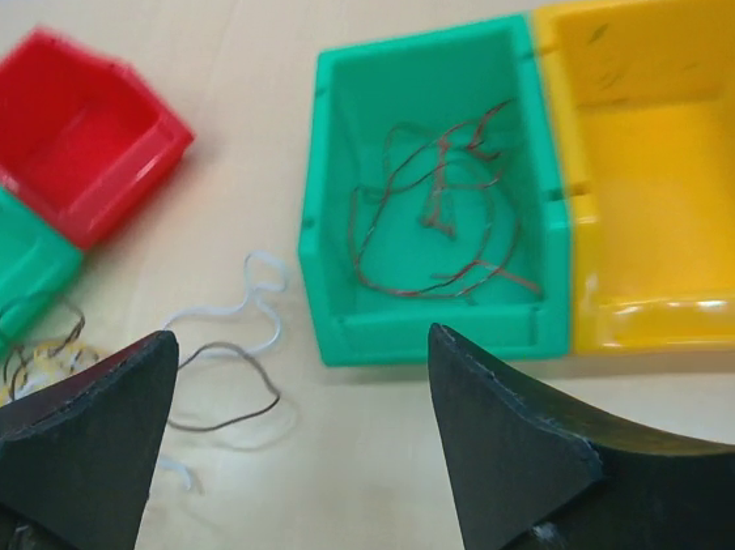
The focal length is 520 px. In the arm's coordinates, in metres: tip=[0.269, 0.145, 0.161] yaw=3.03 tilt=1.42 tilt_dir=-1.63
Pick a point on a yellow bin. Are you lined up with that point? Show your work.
Yellow bin: at (637, 67)
Spot straight below the gripper: (391, 448)
Offset right in the image ≈ 0.165 m
Offset up in the image ≈ 0.191 m
Image right, in the arm's axes = (cos(yaw), sin(yaw)) = (cos(3.03), sin(3.03)) = (-0.994, 0.111)
Image up, in the arm's axes = (-sin(yaw), cos(yaw)) = (-0.111, -0.994)
Move = offset right · image right + offset up · image up = 0.165 · (-0.994, 0.111) + 0.191 · (-0.111, -0.994) = (-0.185, -0.172) m
Target = tip + move = (0.269, 0.145) + (-0.185, -0.172) = (0.084, -0.027) m
Distance to move = √((-0.185)² + (-0.172)²) = 0.253 m
Lined up (within 0.02 m)? 0.253 ≥ 0.02, so no
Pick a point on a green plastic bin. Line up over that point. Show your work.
Green plastic bin: at (437, 80)
Spot straight below the gripper: (391, 448)
Offset right in the image ≈ 0.054 m
Offset up in the image ≈ 0.195 m
Image right, in the arm's axes = (cos(yaw), sin(yaw)) = (cos(3.03), sin(3.03)) = (-0.994, 0.111)
Image up, in the arm's axes = (-sin(yaw), cos(yaw)) = (-0.111, -0.994)
Move = offset right · image right + offset up · image up = 0.054 · (-0.994, 0.111) + 0.195 · (-0.111, -0.994) = (-0.075, -0.188) m
Target = tip + move = (0.269, 0.145) + (-0.075, -0.188) = (0.194, -0.043) m
Distance to move = √((-0.075)² + (-0.188)²) = 0.202 m
Lined up before the move (within 0.02 m)? 0.202 ≥ 0.02, so no
